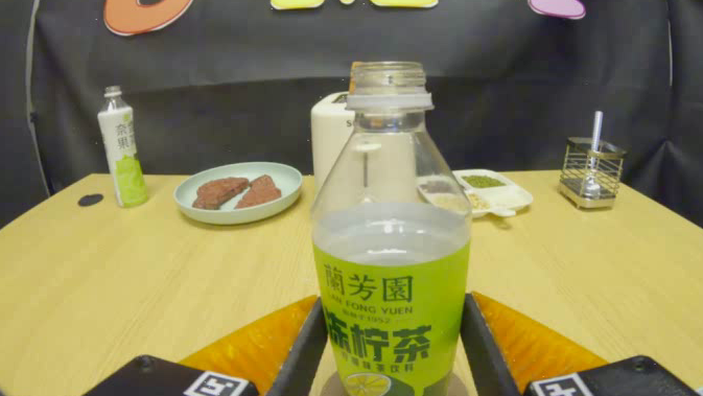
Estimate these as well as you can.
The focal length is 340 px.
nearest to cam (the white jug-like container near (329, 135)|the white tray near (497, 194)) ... The white jug-like container.
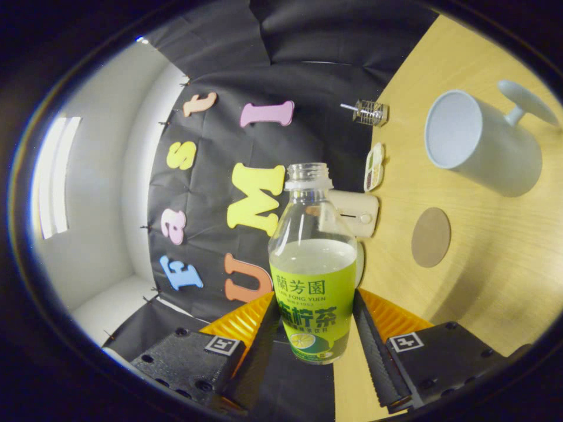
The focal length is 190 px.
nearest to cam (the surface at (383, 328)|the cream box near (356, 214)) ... The surface at (383, 328).
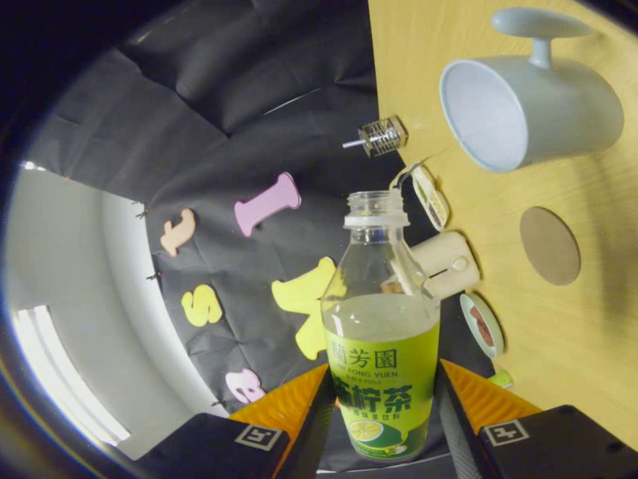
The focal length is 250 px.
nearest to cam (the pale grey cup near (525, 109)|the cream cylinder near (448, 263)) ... The pale grey cup.
